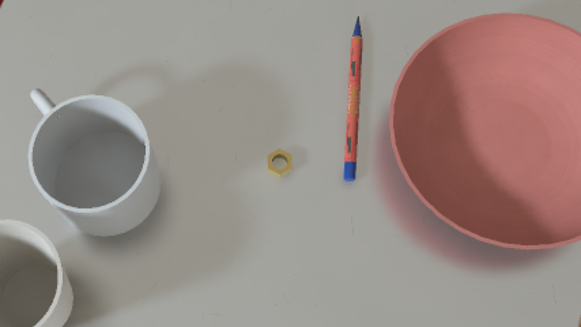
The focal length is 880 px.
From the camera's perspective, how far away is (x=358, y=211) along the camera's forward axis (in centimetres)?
71.9

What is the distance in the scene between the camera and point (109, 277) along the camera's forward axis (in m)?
0.696

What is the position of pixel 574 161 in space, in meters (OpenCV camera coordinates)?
(0.220, -0.002, 0.729)

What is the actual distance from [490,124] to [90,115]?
32.2 cm

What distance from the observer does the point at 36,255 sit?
0.665 meters

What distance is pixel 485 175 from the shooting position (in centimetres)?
72.8

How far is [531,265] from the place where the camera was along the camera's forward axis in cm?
71.3

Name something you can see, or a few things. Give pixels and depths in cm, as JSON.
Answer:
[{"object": "mug", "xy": [94, 162], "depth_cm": 71.8}, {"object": "cup", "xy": [6, 284], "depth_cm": 68.5}]

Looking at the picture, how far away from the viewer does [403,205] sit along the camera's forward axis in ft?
2.369

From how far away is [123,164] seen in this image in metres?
0.719

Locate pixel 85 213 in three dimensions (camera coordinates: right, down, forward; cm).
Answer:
(-14.8, 3.7, 62.7)

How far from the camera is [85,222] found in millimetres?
659
